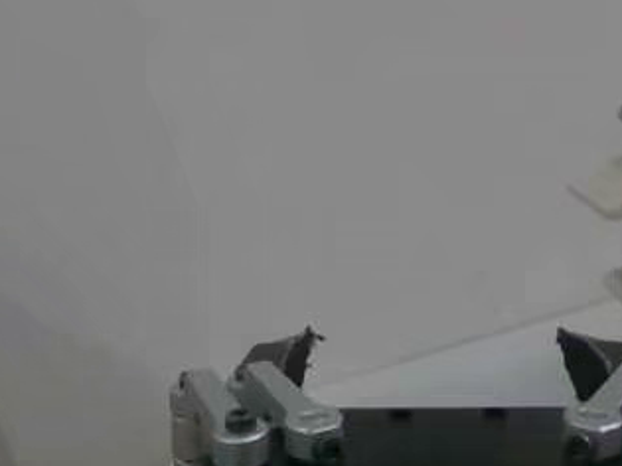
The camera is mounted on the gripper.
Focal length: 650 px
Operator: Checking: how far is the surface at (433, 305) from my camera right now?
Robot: 660 millimeters
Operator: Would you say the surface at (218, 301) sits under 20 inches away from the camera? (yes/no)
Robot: No
